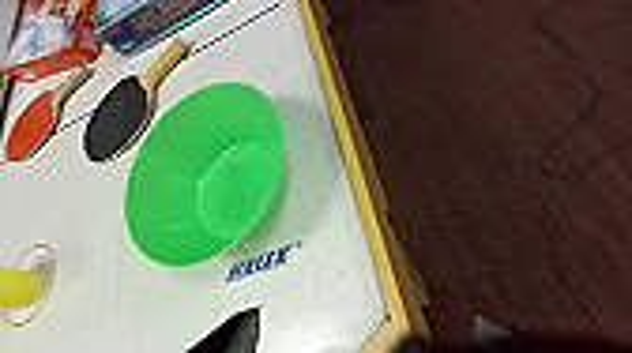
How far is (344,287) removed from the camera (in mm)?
313

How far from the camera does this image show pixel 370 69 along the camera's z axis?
4.443ft

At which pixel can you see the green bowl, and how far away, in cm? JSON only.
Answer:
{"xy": [205, 174], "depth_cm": 43.5}

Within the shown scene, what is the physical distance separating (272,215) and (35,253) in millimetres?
421

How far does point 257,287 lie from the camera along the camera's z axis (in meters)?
0.35

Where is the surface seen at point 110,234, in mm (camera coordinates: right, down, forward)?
(-283, 81, 470)

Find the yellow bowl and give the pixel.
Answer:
(13, 287)

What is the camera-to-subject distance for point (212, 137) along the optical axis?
416 mm

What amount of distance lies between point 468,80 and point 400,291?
106.9cm

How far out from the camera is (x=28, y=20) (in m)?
0.76

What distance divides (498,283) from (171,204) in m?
0.87

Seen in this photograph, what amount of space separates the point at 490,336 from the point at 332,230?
24.6 centimetres

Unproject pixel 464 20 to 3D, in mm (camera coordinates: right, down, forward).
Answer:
(548, -574, 1245)

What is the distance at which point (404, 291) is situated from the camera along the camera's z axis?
0.932ft

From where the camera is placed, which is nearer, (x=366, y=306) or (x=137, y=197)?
(x=366, y=306)

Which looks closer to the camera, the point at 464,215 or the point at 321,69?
the point at 321,69

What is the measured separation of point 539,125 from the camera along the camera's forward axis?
1.01 m

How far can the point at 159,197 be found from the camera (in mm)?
402

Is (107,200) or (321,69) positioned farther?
(107,200)
